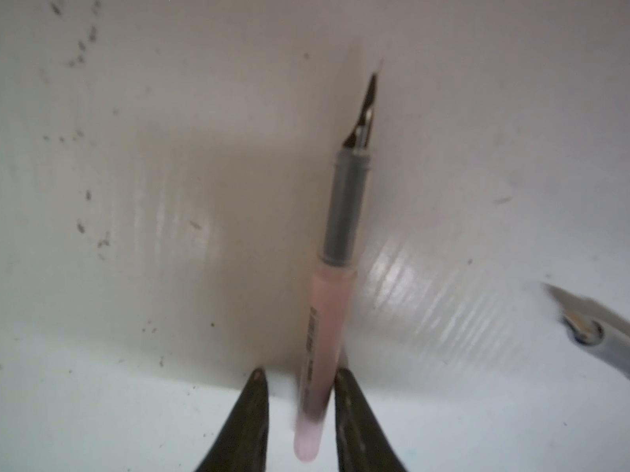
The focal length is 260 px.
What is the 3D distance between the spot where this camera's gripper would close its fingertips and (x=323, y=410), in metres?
0.01

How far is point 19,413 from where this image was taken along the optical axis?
9.4 cm

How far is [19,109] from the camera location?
0.06m

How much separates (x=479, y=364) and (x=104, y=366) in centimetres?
13.1

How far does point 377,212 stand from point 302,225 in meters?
0.02

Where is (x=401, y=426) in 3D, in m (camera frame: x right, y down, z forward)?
(0.035, 0.073, 0.110)

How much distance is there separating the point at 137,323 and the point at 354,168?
0.08 meters

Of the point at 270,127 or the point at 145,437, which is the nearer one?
the point at 270,127

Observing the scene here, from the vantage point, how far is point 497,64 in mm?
58

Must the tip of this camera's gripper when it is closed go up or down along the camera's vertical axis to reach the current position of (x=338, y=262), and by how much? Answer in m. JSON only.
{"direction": "up", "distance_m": 0.044}

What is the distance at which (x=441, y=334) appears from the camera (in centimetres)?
9.0

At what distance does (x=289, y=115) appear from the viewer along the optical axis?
0.06m

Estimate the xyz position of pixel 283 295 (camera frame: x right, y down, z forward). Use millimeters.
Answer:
(-10, 17, 81)

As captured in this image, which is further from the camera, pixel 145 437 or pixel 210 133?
pixel 145 437

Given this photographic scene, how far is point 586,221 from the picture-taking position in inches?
2.92

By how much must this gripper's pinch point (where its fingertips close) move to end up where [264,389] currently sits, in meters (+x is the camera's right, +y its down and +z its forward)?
(-0.011, -0.005, -0.011)

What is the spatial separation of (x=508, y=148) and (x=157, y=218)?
0.09 m

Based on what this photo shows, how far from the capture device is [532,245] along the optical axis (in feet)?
0.25

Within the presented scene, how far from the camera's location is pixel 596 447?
0.12 metres

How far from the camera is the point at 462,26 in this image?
0.06 meters

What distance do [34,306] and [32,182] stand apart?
0.04m

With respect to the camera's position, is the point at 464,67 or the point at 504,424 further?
the point at 504,424

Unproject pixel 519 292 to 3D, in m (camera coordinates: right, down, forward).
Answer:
(0.062, 0.016, 0.083)

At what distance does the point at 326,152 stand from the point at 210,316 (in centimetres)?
6.0

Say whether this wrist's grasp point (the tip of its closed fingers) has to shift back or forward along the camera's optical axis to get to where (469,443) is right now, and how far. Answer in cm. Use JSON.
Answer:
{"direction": "forward", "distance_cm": 2.1}
